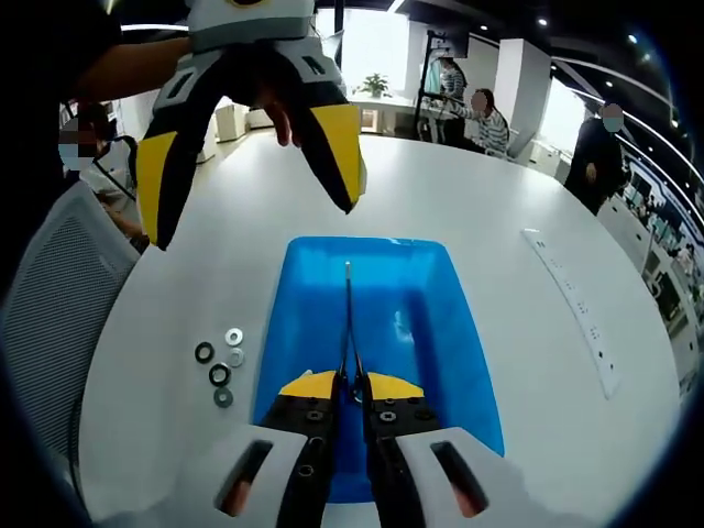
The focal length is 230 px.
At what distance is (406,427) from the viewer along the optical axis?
6.1cm

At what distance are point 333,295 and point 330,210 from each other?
14.1 centimetres

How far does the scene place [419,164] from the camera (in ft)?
1.489

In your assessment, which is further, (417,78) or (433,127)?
(417,78)

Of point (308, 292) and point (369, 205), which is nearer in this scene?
point (308, 292)

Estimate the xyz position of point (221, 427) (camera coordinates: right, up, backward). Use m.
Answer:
(-0.091, -0.109, -0.113)

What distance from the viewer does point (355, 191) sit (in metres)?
0.083

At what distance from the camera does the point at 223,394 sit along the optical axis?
0.131 m

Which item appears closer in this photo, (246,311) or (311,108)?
(311,108)

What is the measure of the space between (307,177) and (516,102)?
13.351 feet

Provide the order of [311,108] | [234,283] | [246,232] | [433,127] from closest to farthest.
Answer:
[311,108] → [234,283] → [246,232] → [433,127]

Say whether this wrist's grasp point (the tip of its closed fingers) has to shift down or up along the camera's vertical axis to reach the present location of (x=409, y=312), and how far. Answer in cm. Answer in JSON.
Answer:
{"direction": "up", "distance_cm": 2.5}

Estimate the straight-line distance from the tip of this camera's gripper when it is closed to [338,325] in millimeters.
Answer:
59

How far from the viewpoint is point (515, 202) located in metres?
0.377

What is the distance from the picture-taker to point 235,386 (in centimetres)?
13.7

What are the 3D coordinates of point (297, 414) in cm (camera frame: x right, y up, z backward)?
(-1.9, -5.0, -6.7)

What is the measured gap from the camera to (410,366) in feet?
0.511

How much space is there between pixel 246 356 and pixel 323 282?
0.089 metres

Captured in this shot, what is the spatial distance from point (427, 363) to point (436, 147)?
2.045 ft

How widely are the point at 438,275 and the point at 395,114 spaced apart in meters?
2.764

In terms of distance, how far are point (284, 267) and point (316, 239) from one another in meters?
0.036

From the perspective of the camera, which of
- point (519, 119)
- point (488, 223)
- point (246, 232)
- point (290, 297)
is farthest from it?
point (519, 119)

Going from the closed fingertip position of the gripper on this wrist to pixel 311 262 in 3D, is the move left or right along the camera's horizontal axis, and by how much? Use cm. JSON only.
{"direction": "left", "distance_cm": 3.7}

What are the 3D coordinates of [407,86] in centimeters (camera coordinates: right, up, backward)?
(87.5, 295.5, -283.4)

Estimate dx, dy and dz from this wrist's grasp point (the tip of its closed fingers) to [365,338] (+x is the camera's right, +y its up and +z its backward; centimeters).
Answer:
(0.5, 0.9, -4.6)

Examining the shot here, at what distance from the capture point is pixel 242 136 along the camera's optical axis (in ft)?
10.672

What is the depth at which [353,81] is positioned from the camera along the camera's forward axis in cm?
240.2
